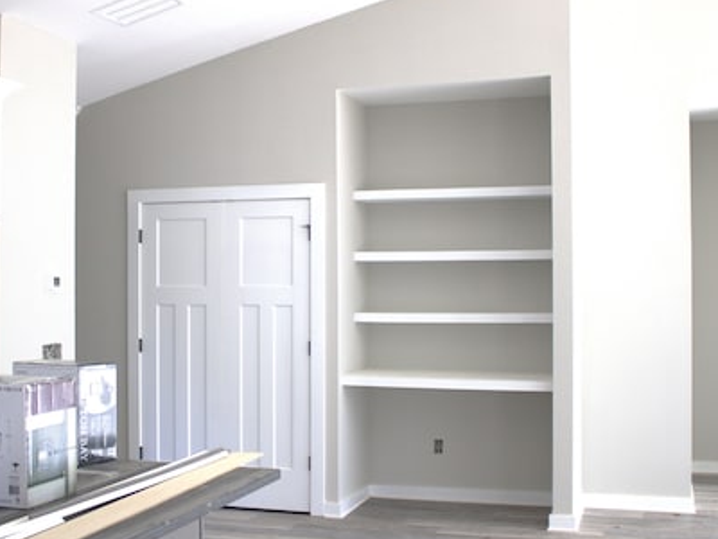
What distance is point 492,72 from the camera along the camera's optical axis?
6.23 metres

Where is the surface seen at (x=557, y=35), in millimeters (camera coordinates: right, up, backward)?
(1122, 1328, -6137)

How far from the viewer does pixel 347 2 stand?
6.26 meters

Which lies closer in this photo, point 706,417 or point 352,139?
point 352,139

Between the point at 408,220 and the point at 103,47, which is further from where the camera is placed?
the point at 408,220

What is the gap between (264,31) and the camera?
638 centimetres

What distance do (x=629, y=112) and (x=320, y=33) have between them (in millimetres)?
1989

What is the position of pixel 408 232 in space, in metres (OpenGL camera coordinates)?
(0.32, 0.24, -7.00)

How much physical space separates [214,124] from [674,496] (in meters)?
3.65

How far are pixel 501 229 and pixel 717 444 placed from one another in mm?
2583

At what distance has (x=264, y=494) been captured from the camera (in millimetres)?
6588

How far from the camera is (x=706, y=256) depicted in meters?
8.03

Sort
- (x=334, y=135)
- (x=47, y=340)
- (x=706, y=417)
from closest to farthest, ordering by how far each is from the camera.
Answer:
(x=47, y=340) < (x=334, y=135) < (x=706, y=417)

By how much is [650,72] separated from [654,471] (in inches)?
97.2

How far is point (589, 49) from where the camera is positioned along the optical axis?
685cm

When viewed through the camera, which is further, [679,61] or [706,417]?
[706,417]

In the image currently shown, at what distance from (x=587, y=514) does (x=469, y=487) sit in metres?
0.79

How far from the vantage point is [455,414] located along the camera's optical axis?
22.8 ft

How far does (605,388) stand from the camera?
6.80 metres

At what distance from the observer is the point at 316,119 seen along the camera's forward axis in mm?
6477

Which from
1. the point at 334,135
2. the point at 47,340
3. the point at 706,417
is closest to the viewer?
the point at 47,340

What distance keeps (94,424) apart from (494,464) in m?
4.40

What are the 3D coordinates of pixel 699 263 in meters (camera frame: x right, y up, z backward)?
(2.51, 0.05, -8.04)
